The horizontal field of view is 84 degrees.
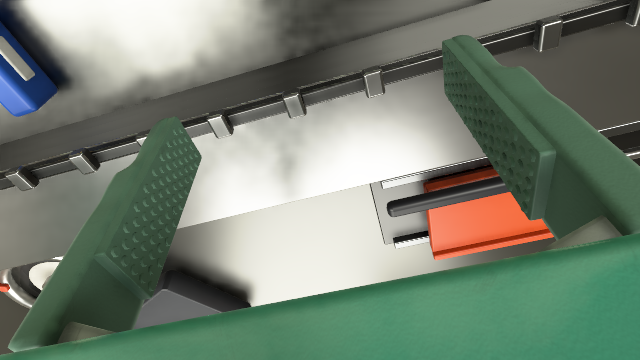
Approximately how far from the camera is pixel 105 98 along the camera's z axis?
26.6 centimetres

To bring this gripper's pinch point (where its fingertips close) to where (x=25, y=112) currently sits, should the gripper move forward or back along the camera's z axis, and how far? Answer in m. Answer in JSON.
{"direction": "forward", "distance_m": 0.093}

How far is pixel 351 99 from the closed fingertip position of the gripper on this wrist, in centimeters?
8.4

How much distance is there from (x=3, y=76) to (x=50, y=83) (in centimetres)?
3.2

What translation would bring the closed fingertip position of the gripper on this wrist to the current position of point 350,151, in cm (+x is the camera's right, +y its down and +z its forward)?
(2.5, 1.0, 10.4)

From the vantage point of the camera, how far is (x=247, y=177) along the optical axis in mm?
258

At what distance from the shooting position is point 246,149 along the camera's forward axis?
0.24 metres

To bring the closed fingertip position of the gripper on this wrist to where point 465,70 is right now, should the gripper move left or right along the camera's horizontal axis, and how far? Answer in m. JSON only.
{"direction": "right", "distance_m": 0.049}

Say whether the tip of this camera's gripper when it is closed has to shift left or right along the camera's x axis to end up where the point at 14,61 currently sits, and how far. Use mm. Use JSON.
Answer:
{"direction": "left", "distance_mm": 190}

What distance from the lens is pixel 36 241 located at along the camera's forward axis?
29.1 cm

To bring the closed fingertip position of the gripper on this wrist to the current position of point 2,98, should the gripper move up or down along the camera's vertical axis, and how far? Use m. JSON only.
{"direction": "up", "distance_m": 0.022}

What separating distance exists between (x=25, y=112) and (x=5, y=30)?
0.05 m

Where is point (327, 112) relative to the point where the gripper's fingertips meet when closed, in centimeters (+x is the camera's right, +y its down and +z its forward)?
(0.9, -1.3, 8.3)

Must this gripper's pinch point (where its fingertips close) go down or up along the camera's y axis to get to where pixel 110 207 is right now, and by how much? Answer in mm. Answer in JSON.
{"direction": "down", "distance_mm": 38}

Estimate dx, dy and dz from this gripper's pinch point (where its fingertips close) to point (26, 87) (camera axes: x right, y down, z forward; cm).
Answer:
(-18.7, -3.0, 8.9)

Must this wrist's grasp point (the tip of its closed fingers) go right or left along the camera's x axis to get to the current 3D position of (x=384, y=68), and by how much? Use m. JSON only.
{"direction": "right", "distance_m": 0.041}

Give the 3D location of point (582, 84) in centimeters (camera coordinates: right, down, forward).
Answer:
(16.3, -5.9, 22.2)

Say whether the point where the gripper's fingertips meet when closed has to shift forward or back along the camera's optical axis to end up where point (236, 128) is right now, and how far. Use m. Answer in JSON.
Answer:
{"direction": "forward", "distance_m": 0.088}

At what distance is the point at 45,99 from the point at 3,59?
0.03 meters

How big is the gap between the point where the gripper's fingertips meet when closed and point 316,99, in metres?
0.07
